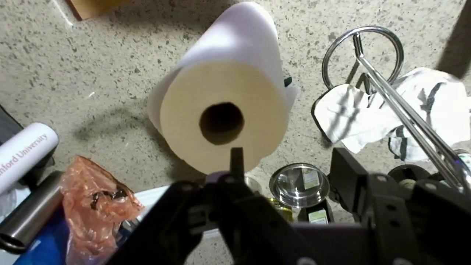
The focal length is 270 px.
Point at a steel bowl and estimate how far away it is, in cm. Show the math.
Pixel: (300, 184)
Opposite edges: (269, 185), (328, 185)
Apparent span = 328 − 269 = 59 px
Physical span ≈ 13.7 cm
Depth = focal length × physical span / apparent span = 270 × 13.7 / 59 = 62.7 cm
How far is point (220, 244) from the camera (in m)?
0.722
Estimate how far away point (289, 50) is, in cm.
48.2
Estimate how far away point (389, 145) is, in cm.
56.2
